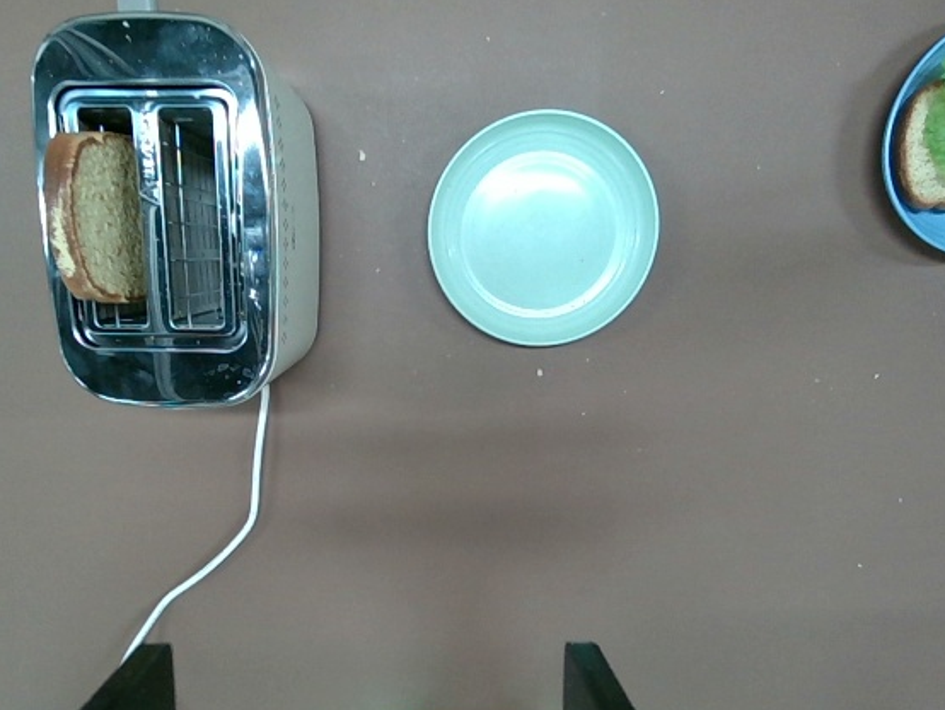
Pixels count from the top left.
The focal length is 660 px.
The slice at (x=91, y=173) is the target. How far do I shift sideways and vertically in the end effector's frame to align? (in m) 0.185m to the left, 0.182m up
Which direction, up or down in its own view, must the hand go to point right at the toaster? up
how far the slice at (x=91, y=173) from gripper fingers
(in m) approx. 0.361m
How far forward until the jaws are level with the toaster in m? approx. 0.266m
